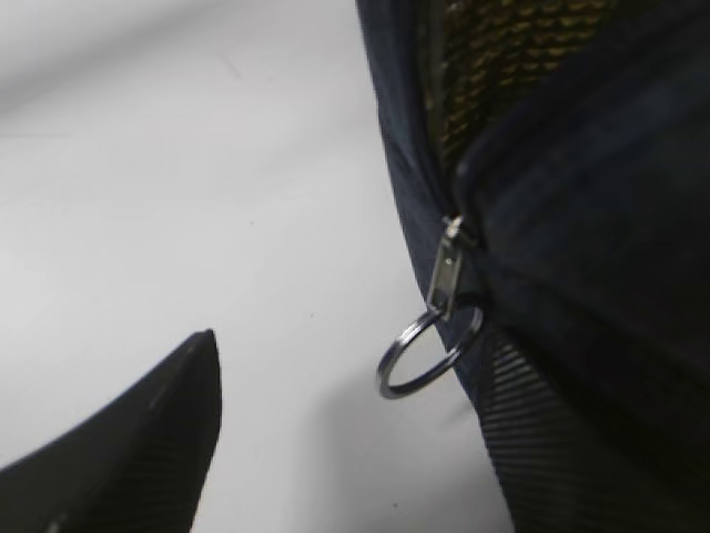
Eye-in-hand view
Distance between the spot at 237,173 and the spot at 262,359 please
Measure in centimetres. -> The distance is about 10.0 cm.
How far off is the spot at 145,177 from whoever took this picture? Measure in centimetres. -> It's 26.7 cm away.
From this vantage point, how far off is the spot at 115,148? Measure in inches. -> 11.2 in or so.
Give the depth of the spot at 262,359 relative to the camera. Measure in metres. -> Approximately 0.193 m.
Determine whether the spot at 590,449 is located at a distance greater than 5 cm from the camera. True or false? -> True.
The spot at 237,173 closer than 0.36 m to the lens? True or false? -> True.
